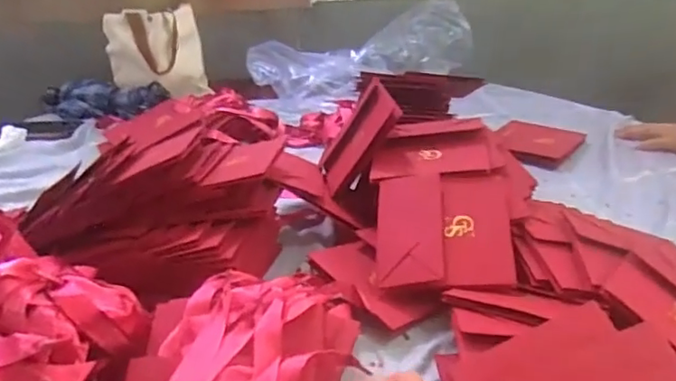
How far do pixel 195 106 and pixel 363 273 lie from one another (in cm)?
56.4

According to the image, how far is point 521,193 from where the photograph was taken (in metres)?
0.655

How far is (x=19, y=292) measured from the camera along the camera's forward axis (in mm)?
422

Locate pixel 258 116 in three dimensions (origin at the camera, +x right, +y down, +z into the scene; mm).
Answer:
(-144, -137, 1044)

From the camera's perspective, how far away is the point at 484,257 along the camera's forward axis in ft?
1.904

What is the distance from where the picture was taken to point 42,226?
1.983ft

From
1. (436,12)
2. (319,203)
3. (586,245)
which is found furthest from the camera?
(436,12)

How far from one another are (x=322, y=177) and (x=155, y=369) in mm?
385

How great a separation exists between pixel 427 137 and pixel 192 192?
0.310 meters

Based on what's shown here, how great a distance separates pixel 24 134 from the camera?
106.9 centimetres

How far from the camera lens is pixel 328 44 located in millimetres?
1439

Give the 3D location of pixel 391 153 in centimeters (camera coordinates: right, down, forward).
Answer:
(6.9, -4.8, 71.8)

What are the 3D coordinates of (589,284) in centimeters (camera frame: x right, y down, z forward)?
(24.2, 9.1, 53.7)

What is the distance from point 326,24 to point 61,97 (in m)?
0.630

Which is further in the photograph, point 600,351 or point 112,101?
point 112,101

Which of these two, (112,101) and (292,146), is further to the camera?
(112,101)

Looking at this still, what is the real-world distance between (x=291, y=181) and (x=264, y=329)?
272 millimetres

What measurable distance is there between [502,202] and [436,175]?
79 mm

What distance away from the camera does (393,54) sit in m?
1.297

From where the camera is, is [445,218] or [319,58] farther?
[319,58]

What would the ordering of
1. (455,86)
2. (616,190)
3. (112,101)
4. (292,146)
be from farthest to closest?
1. (112,101)
2. (292,146)
3. (455,86)
4. (616,190)

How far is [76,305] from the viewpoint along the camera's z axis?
45.7 centimetres

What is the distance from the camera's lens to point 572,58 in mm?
1732
